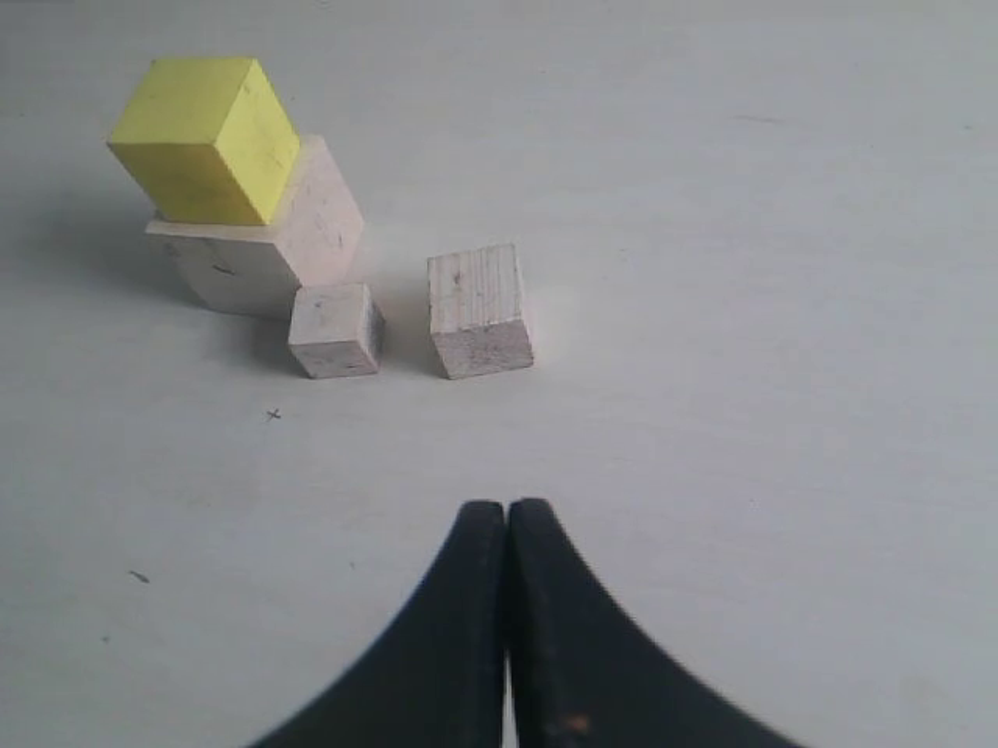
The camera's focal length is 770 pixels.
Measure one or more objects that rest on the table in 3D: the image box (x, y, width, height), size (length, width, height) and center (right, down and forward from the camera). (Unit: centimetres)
- wooden block: [429, 245, 104, 134], [5.1, 4.9, 4.9], [-0.8, -3.1, 41.8] cm
- wooden block: [288, 284, 96, 95], [4.3, 3.9, 3.9], [-8.8, -2.2, 43.6] cm

